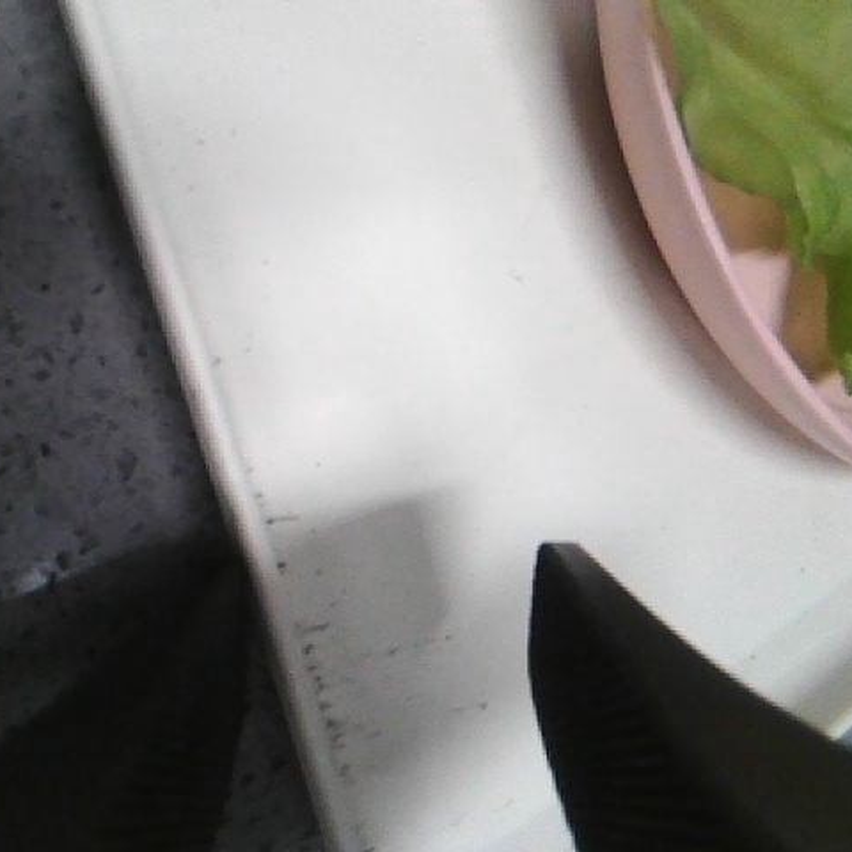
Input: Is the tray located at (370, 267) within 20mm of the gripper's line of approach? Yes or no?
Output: no
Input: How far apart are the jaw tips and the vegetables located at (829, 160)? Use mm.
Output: 120mm
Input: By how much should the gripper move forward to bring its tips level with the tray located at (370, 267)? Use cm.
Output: 4.0cm
